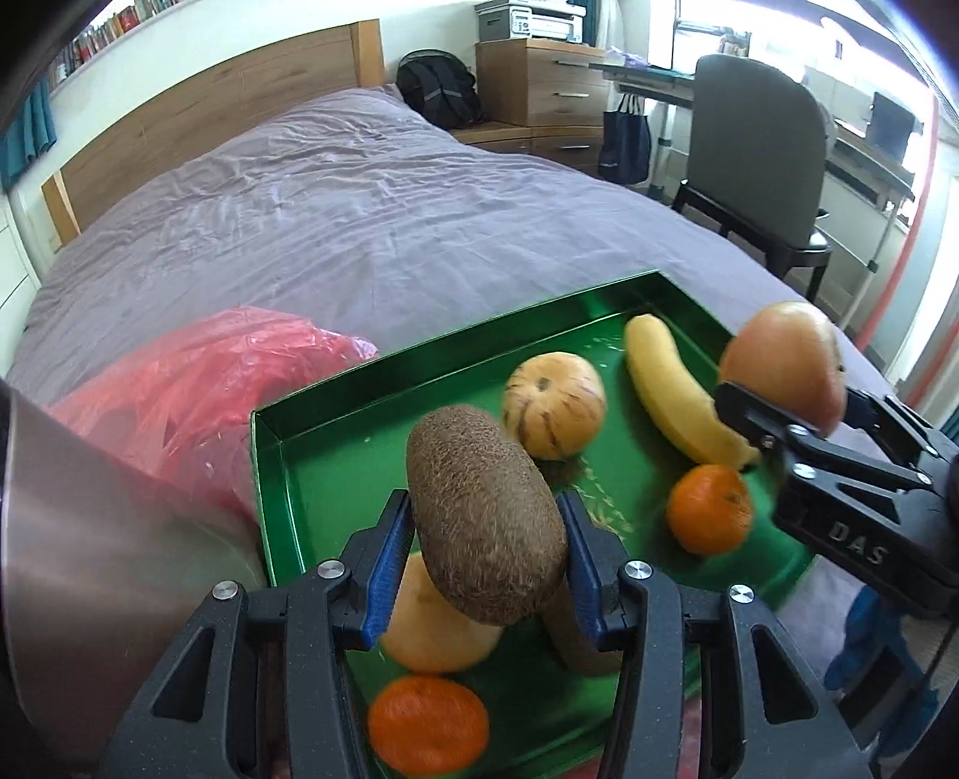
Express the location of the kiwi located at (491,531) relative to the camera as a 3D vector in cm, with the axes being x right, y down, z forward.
0.2, 3.1, 8.8
